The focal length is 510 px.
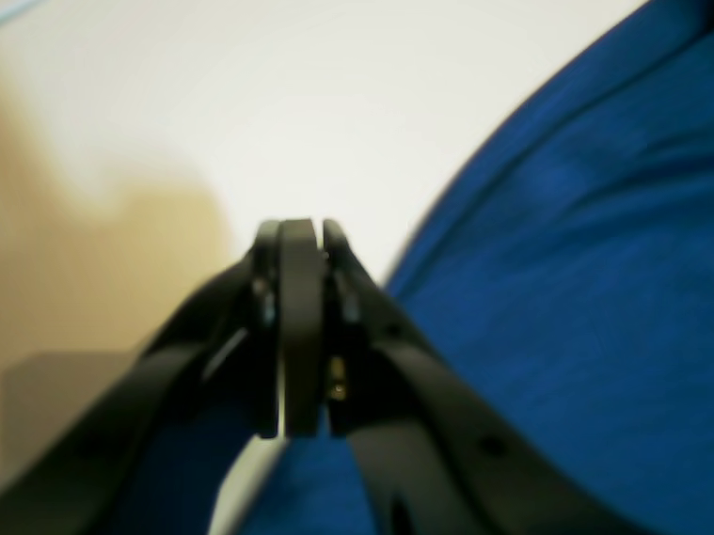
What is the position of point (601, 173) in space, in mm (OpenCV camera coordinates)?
(76, -30, 173)

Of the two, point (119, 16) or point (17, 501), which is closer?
point (17, 501)

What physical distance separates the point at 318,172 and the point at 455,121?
4.8 cm

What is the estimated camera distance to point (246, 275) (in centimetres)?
10.0

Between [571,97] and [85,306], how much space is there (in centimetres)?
17.6

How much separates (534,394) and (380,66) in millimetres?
118

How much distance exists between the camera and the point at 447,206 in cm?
17.0

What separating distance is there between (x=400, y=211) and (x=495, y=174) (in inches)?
1.28

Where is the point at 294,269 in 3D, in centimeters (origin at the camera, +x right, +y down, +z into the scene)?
(-1.3, 0.0, 10.4)

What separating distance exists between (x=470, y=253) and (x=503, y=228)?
13 millimetres

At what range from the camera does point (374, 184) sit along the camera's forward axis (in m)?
0.172

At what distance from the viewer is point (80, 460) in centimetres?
5.6

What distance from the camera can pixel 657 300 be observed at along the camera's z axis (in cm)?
16.3

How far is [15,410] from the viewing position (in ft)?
0.513

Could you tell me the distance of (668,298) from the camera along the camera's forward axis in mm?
164

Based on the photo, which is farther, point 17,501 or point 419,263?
point 419,263

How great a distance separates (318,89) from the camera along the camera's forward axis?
0.179 metres

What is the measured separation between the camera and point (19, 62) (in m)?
0.180

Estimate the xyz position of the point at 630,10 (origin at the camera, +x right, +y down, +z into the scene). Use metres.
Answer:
(0.091, -0.086, 0.185)

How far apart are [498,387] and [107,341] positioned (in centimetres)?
12.4

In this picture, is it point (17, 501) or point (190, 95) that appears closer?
point (17, 501)
